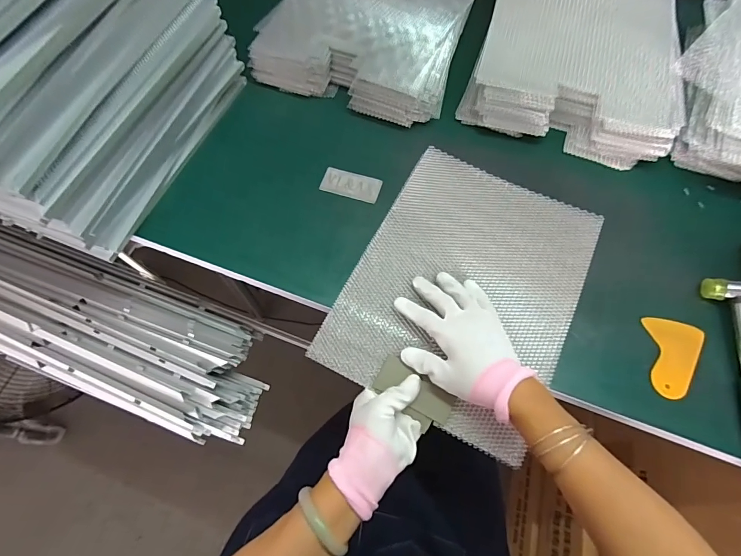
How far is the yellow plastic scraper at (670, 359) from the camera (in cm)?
44.1
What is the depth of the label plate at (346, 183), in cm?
53.3
